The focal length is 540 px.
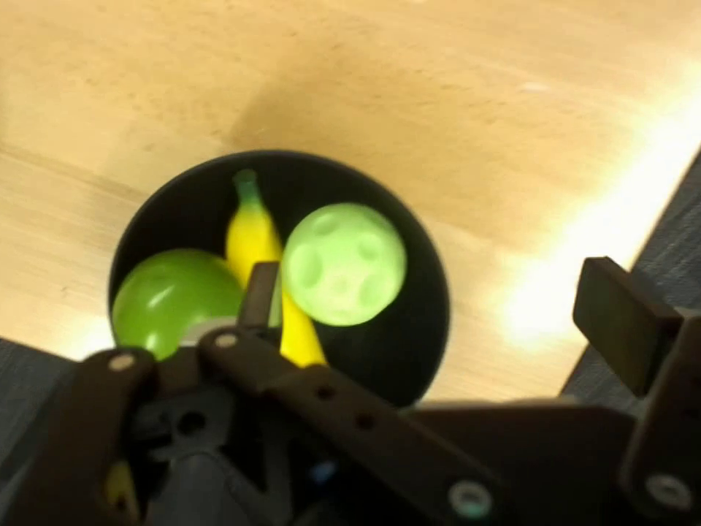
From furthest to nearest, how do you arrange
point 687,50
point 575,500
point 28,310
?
point 28,310 > point 687,50 > point 575,500

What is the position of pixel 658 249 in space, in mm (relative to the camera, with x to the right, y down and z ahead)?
(735, -32, 1275)

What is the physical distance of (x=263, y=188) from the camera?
29.4 cm

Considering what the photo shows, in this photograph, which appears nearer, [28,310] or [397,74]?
[397,74]

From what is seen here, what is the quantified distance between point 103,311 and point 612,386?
134.9 cm

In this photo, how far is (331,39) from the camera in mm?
291

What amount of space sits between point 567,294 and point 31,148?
1.097ft

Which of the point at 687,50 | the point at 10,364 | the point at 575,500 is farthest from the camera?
the point at 10,364

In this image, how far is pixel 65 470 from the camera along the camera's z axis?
0.077m

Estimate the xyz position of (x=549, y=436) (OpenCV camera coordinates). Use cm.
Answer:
(3.2, 2.8, 8.6)

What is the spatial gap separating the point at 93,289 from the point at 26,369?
1181 millimetres

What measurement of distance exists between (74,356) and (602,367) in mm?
1308

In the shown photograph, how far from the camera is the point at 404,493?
6.8cm

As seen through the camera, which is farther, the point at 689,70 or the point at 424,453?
the point at 689,70

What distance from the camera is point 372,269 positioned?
0.852 feet

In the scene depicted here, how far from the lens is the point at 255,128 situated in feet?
1.011

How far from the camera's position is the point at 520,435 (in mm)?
87

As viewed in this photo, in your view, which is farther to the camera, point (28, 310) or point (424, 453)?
point (28, 310)

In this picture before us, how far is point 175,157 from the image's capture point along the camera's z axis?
31.5 cm

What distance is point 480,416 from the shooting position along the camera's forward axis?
3.57 inches

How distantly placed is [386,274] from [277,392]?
0.177 metres

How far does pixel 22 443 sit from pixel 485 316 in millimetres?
1455

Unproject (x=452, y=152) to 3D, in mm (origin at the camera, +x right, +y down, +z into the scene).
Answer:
(59, -64, 308)
